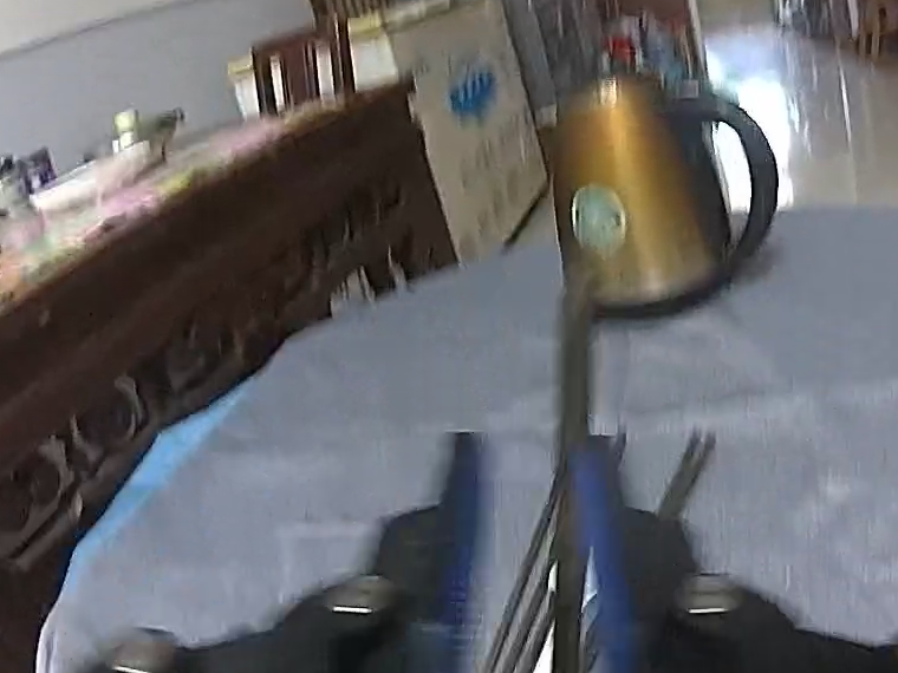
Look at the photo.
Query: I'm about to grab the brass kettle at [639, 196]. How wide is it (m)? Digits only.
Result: 0.197
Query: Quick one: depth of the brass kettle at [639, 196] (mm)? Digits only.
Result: 601
